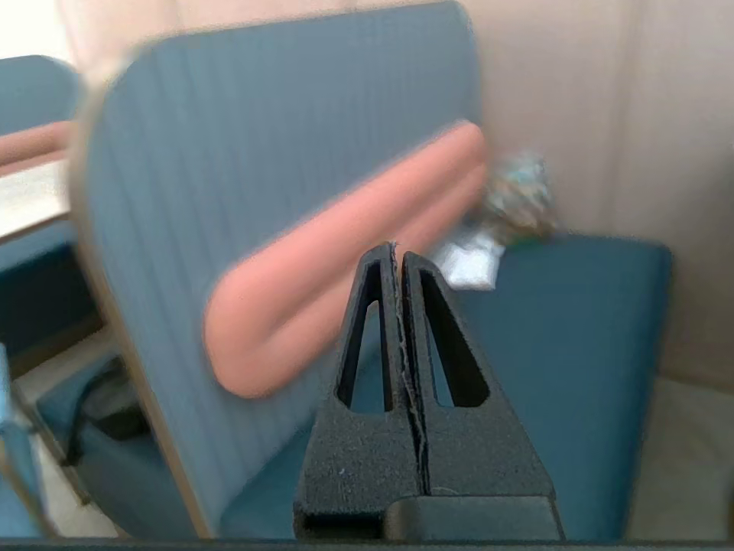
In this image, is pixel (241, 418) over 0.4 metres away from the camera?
yep
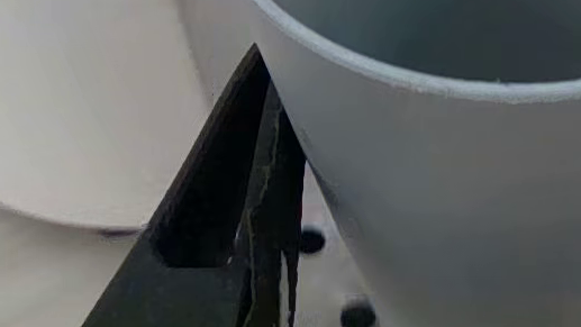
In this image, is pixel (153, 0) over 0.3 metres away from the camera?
nope
